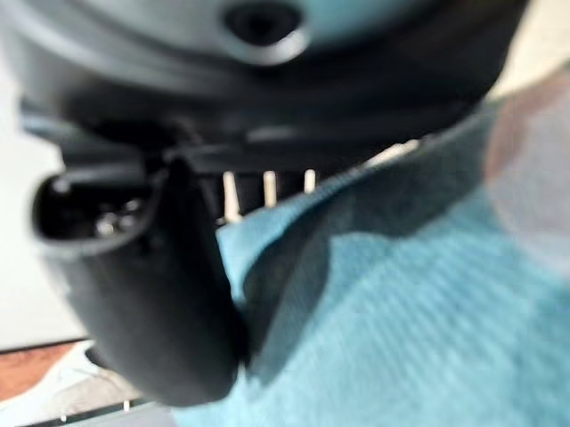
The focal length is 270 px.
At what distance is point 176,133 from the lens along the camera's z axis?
0.060 metres

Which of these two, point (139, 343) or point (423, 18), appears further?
point (139, 343)

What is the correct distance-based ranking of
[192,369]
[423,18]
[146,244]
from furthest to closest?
1. [192,369]
2. [146,244]
3. [423,18]

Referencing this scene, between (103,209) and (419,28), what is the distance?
82 millimetres

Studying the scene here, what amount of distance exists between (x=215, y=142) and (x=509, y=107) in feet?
0.229

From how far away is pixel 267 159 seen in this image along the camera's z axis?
73 mm

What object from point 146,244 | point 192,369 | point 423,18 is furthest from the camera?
point 192,369

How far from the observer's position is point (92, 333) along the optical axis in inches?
2.88

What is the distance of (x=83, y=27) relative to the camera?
0.126 ft

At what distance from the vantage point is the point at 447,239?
0.061 meters

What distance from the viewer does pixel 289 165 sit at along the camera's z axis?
76 millimetres

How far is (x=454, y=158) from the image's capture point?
0.068 metres

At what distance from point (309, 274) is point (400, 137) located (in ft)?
0.147

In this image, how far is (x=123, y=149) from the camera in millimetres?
63

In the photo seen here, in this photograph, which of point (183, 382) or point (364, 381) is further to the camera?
point (183, 382)

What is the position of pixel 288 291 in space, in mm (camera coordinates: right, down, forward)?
(1, 22, 86)

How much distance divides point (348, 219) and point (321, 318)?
2.9cm

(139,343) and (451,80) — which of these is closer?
(451,80)

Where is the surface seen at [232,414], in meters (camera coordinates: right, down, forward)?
(-0.019, 0.071, 0.099)

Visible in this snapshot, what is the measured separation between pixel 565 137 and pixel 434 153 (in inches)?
0.99

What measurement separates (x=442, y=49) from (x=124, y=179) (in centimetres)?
7.2

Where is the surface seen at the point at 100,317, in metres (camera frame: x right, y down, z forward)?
(-0.047, 0.024, 0.068)

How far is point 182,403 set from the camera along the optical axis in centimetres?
9.5
